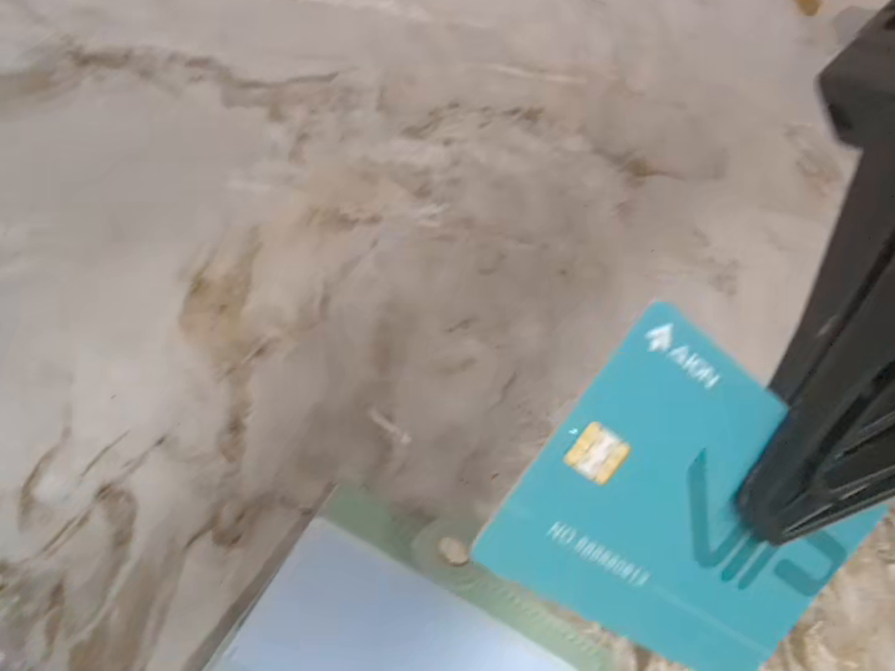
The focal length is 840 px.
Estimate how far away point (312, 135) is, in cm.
36.1
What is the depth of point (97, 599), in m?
0.233
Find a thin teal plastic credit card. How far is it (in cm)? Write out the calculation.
Pixel: (617, 529)
Edge pixels: (605, 626), (775, 396)
Apparent size = sqrt((775 - 605)^2 + (626 - 396)^2) = 286 px
True size ≈ 5.3 cm
Distance = focal length * true size / apparent size = 840 * 5.3 / 286 = 15.6 cm
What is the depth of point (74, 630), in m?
0.227
